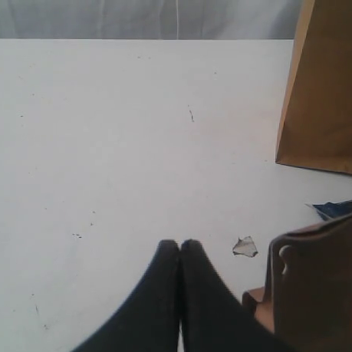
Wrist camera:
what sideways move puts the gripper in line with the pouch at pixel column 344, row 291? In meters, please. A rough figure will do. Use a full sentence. The left/right displacement of the pouch at pixel column 344, row 291 relative to the tool tip is 0.06 meters right.
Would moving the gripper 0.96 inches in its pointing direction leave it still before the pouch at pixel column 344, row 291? nope
